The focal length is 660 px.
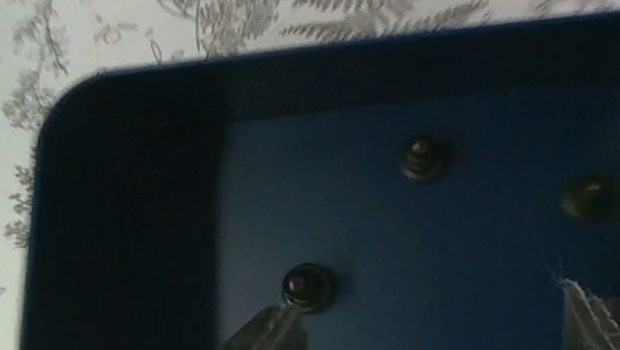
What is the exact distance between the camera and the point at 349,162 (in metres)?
0.231

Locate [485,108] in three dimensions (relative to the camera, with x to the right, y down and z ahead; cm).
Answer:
(6.2, -2.3, 22.6)

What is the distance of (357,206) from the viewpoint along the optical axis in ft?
0.744

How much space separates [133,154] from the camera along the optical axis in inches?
9.45

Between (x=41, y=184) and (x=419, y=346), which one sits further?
(x=419, y=346)

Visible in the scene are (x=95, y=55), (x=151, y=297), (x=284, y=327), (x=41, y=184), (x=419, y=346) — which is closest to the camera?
(x=284, y=327)

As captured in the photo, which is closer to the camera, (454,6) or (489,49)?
(489,49)

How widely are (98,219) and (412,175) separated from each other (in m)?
0.100

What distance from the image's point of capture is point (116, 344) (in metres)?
0.226

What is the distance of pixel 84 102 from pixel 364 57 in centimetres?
7.9

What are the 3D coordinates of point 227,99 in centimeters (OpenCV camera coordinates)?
(-2.6, -2.5, 22.0)

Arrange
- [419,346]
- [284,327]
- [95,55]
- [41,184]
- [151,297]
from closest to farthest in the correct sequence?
[284,327] → [41,184] → [419,346] → [151,297] → [95,55]

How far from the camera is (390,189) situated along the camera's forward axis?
0.742 feet

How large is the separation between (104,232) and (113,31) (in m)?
0.083

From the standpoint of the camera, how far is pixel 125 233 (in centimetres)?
23.9

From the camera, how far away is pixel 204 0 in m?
0.260

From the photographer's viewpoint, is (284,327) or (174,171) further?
(174,171)

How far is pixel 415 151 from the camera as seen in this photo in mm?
220

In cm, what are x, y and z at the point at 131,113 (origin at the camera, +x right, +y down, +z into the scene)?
(-5.4, -2.0, 21.7)

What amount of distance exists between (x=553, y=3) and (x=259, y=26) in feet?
0.370

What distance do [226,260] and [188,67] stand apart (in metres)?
0.071

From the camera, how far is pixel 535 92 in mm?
224
